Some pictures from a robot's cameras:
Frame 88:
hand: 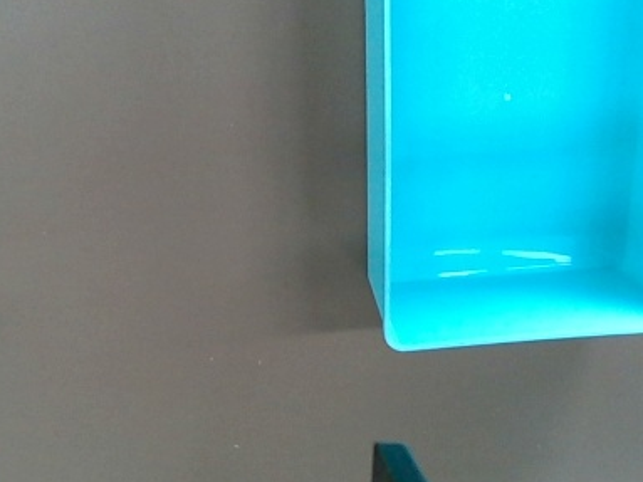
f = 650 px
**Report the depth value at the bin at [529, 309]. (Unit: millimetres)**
494 mm

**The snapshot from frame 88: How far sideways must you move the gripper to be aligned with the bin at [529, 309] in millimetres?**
right: 242 mm

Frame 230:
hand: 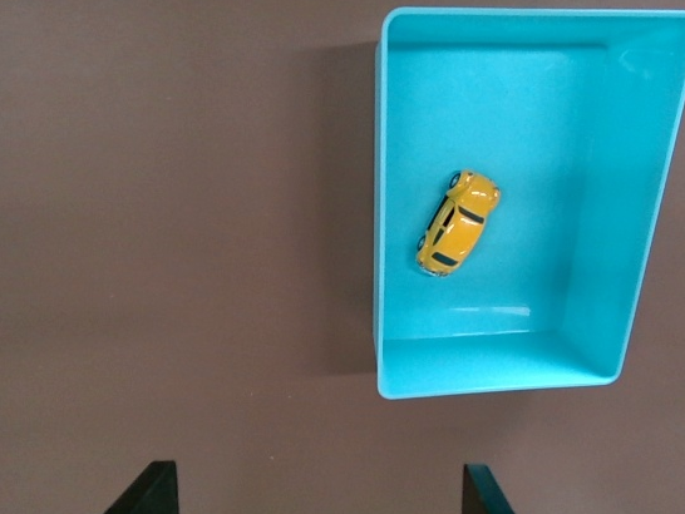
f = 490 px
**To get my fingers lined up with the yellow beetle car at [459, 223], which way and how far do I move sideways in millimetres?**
right: 112 mm

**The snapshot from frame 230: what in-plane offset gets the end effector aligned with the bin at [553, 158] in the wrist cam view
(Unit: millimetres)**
right: 212 mm, then up: 163 mm

